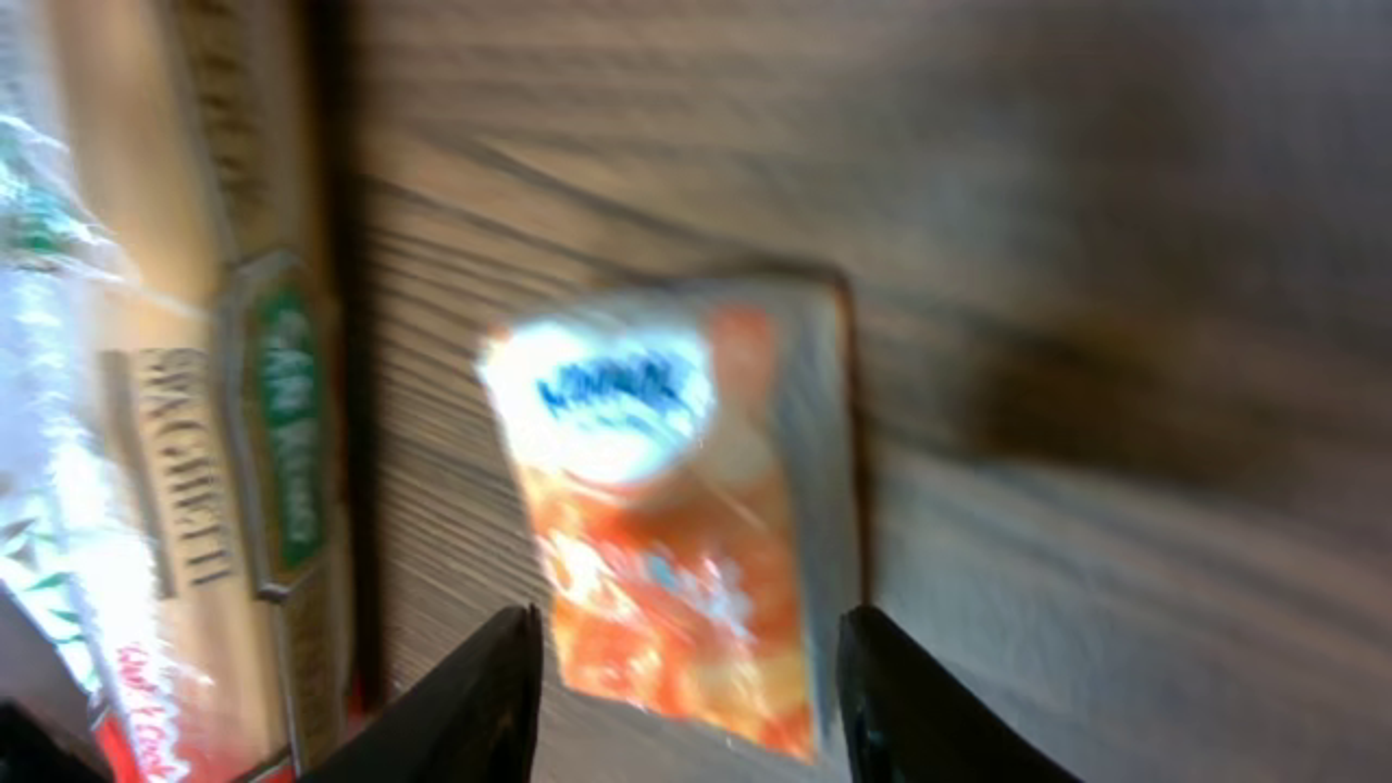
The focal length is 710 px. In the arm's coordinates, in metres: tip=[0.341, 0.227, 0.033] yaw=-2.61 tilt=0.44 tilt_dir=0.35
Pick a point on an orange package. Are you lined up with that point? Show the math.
Orange package: at (668, 388)
Where the gripper would land: (708, 618)
Error right in the image ≈ -0.007 m
Error up in the image ≈ 0.033 m
Image right, in the arm's axes = (cos(yaw), sin(yaw)) = (cos(-2.61), sin(-2.61)) = (-0.862, -0.507)
Image up, in the arm's axes = (-sin(yaw), cos(yaw)) = (0.507, -0.862)
Move = error right × image right + error up × image up = -0.007 × (-0.862, -0.507) + 0.033 × (0.507, -0.862) = (0.023, -0.025) m
New position = tip + move = (0.341, 0.227) + (0.023, -0.025) = (0.364, 0.202) m
Distance to move = √(0.023² + (-0.025)²) = 0.034 m
Lined up (within 0.02 m)? 0.034 ≥ 0.02, so no
